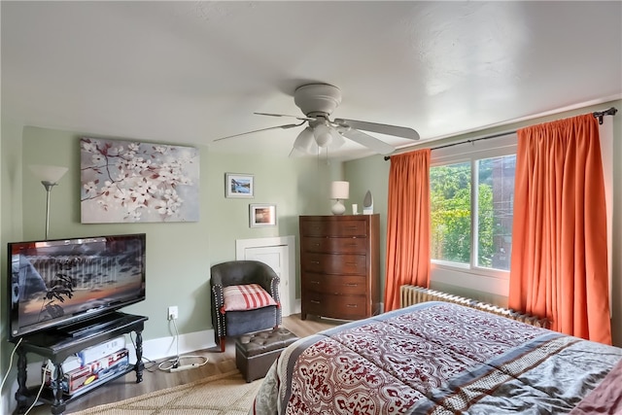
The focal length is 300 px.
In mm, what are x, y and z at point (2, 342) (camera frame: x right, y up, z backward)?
(-2284, -1000, -2240)

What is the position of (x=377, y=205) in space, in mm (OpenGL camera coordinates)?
(946, 28, -4301)

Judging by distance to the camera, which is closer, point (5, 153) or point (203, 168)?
point (5, 153)

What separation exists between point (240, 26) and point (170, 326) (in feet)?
10.0

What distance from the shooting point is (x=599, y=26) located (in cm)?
131

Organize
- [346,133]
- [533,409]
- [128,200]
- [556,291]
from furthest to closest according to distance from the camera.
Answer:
[128,200], [556,291], [346,133], [533,409]

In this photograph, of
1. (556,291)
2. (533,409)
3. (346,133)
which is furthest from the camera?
(556,291)

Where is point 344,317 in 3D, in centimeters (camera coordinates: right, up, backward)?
(43, -141, -389)

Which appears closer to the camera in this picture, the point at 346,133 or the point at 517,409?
the point at 517,409

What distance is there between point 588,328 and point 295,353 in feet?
7.38

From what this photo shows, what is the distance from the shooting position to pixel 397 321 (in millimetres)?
1998

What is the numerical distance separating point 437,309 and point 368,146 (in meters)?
1.30

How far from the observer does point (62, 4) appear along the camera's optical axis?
3.67 feet

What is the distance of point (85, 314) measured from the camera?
248 cm

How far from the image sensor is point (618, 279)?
223 centimetres

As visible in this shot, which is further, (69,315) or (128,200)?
(128,200)

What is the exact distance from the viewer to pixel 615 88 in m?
2.03

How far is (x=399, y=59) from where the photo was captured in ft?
5.16

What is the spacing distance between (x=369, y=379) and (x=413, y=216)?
2571 mm

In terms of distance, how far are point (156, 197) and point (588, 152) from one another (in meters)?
3.79

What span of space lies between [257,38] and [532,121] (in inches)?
101

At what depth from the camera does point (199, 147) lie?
342 centimetres

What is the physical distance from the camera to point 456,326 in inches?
74.9
